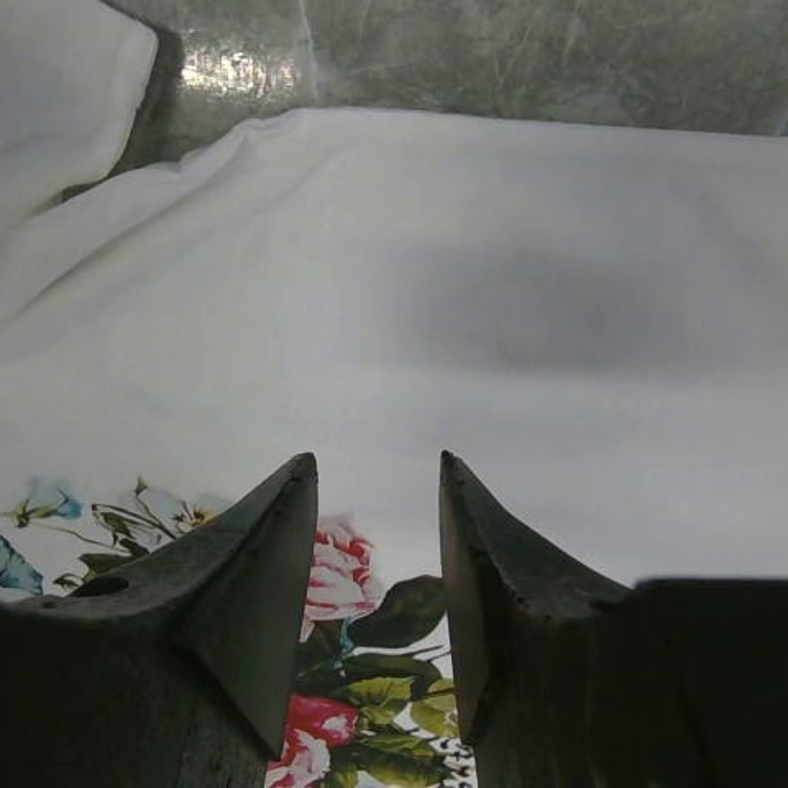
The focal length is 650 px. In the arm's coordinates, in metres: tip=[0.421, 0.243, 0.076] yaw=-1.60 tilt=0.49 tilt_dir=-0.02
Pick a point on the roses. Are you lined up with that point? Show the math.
Roses: pixel (348, 575)
Where the gripper would land: (385, 380)
Gap right in the picture ≈ -0.014 m
Gap up in the picture ≈ -0.075 m
Picture right, in the arm's axes = (cos(yaw), sin(yaw)) = (cos(-1.60), sin(-1.60)) = (-0.029, -1.000)
Picture up, in the arm's axes = (-sin(yaw), cos(yaw)) = (1.000, -0.029)
Move = gap right × picture right + gap up × picture up = -0.014 × (-0.029, -1.000) + (-0.075) × (1.000, -0.029) = (-0.075, 0.016) m
Goal = tip + move = (0.421, 0.243) + (-0.075, 0.016) = (0.346, 0.259) m
Length of the move = √((-0.075)² + 0.016²) = 0.077 m
Lined up (within 0.02 m)? 0.077 ≥ 0.02, so no
